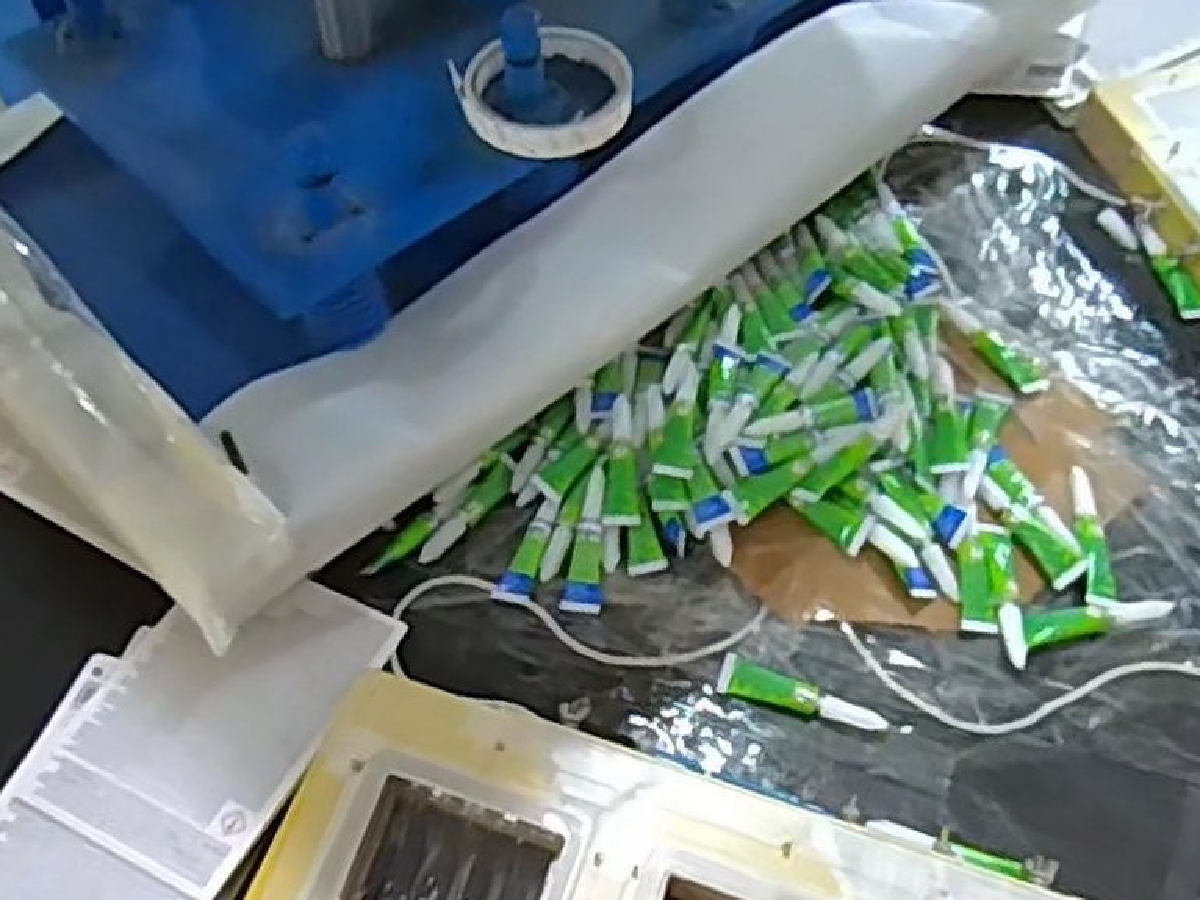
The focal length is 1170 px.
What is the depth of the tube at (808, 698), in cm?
58.8
